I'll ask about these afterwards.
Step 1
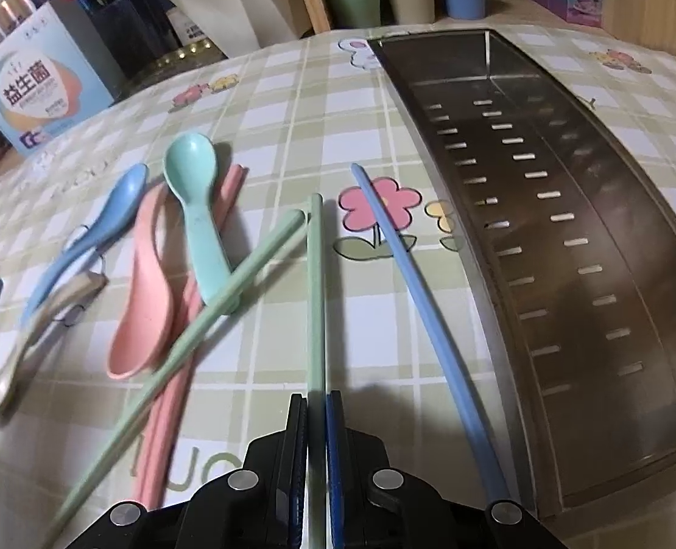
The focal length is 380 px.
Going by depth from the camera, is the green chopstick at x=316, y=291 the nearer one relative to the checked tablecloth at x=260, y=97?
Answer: yes
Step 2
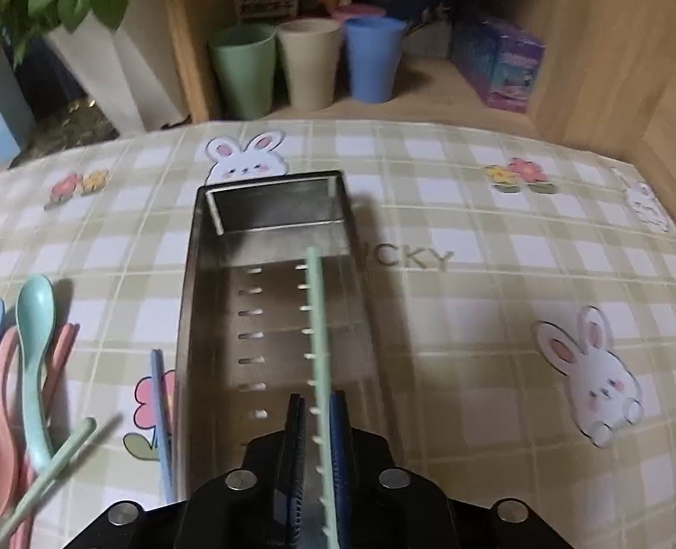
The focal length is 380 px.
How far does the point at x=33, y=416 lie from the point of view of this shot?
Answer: 15.5cm
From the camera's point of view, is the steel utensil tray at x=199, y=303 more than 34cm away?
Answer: no
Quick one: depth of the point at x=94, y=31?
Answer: 25.2cm
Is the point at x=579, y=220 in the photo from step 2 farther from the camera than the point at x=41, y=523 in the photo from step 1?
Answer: yes
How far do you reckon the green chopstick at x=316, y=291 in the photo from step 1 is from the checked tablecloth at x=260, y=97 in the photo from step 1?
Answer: 21.6cm
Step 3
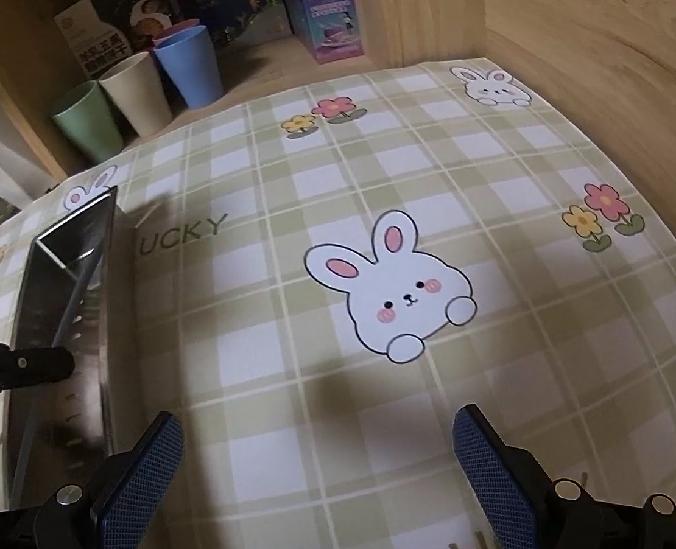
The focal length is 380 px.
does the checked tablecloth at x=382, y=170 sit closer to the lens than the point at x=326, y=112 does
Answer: yes
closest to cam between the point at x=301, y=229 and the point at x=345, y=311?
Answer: the point at x=345, y=311
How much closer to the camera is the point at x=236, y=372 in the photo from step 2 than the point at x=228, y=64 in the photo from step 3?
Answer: 32.3cm
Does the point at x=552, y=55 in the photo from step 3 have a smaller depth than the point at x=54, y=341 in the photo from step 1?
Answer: no
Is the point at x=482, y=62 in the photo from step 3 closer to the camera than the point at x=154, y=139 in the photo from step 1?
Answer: no
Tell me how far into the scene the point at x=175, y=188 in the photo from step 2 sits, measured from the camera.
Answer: 29.8cm
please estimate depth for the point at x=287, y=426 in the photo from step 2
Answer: 9.3cm
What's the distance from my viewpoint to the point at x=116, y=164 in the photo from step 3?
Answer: 35.6cm
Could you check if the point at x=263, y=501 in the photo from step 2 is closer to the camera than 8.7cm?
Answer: yes
